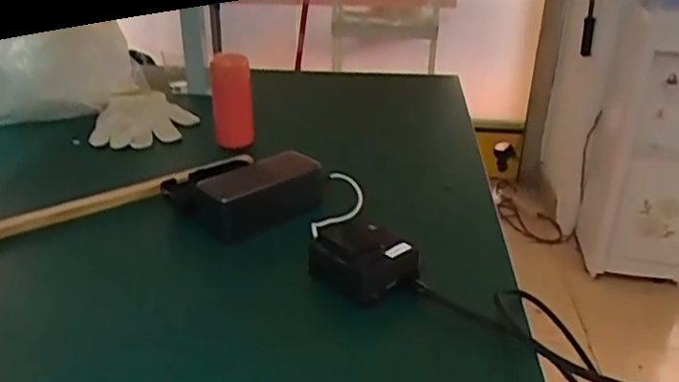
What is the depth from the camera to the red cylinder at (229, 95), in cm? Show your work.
Opposite edges: (229, 52), (235, 149)
Real size parallel to the image plane ~ 13.1 cm
Apparent size = sqrt((235 - 229)**2 + (149 - 52)**2) = 97 px
Focal length ~ 620 px
Depth = focal length * real size / apparent size = 620 * 13.1 / 97 = 83.7 cm
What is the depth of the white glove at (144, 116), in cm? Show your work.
Opposite edges: (88, 137), (200, 121)
Real size parallel to the image plane ~ 16.5 cm
Apparent size = sqrt((200 - 88)**2 + (137 - 121)**2) = 113 px
Depth = focal length * real size / apparent size = 620 * 16.5 / 113 = 90.5 cm
